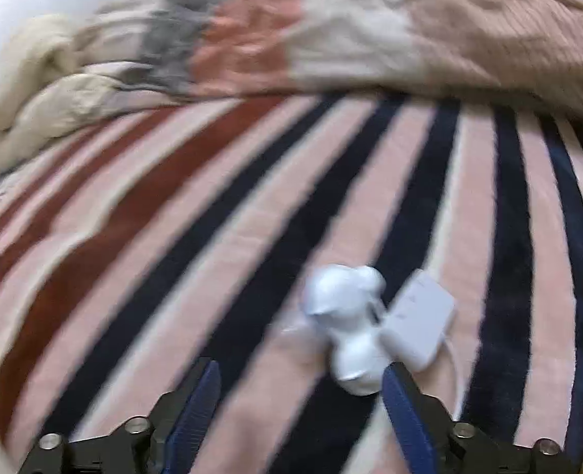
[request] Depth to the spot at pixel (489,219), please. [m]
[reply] 0.192 metres.
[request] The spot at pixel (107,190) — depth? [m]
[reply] 0.288 metres.
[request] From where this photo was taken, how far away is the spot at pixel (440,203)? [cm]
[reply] 20.8 centimetres.
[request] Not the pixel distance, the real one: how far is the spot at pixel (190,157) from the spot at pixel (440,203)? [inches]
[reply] 9.1 inches.
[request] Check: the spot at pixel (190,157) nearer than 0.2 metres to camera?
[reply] No.
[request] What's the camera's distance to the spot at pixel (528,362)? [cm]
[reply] 12.0 centimetres.
